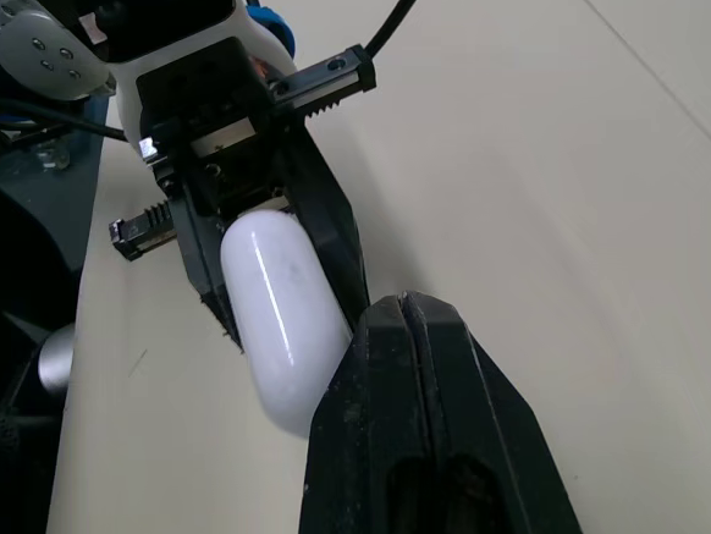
distance from camera to the surface at (81, 408): 10 inches
lens-to-surface at (12, 412) distance: 14 inches
depth difference (the surface at (109, 341) farther than the surface at (307, 147)): 5 inches
distance between the surface at (503, 431) and the surface at (307, 147): 4 inches
closer to viewer the surface at (503, 431) vs the surface at (244, 21): the surface at (503, 431)
the surface at (257, 100) camera range: 6 inches
